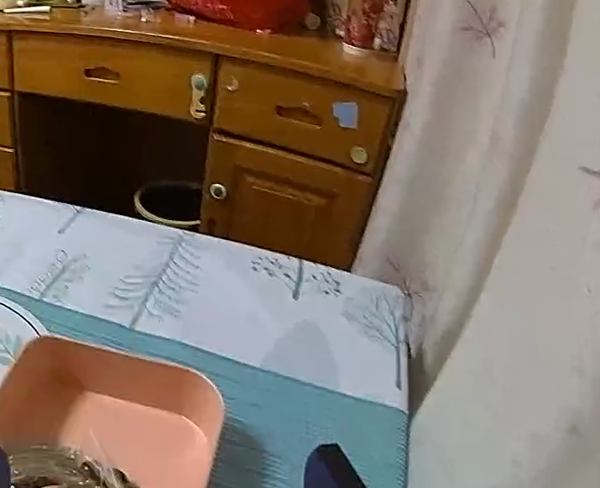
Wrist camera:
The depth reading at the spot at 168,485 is 26.7 centimeters.
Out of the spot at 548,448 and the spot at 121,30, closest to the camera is the spot at 548,448.
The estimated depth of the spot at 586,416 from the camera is 17.6 centimeters.
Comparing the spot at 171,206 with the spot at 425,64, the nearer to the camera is the spot at 425,64.
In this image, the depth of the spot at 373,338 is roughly 42.3 centimeters.
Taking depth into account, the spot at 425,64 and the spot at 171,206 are 92.8 centimeters apart.
